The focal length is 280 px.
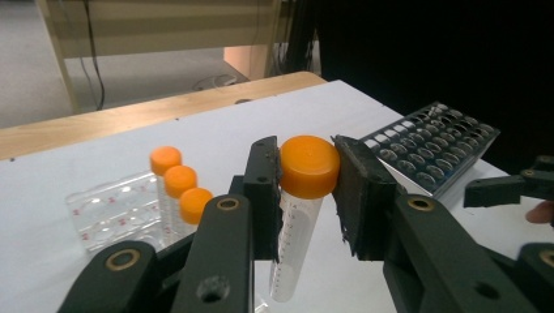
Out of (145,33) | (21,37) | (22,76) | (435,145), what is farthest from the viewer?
(21,37)

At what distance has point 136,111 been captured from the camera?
1.552ft

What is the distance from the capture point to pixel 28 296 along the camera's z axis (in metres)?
0.223

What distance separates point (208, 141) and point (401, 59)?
101.3 centimetres

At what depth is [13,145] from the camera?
370 mm

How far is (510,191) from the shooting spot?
0.223 meters

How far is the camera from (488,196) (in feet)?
0.755

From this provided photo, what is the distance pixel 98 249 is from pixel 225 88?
44.9 centimetres

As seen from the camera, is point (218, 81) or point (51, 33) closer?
point (51, 33)

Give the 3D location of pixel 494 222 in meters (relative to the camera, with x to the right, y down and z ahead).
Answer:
(0.291, 0.088, 0.376)

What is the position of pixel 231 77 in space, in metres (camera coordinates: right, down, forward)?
(-0.345, -0.608, 2.179)

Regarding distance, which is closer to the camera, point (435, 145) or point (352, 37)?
point (435, 145)

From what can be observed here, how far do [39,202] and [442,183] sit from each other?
1.377 ft

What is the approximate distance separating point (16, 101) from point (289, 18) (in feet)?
5.318

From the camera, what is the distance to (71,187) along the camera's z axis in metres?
0.308

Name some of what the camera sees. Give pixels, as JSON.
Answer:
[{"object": "clear plastic tube", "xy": [310, 167]}]

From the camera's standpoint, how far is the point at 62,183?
0.311 meters

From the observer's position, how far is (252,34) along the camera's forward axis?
1.736 meters
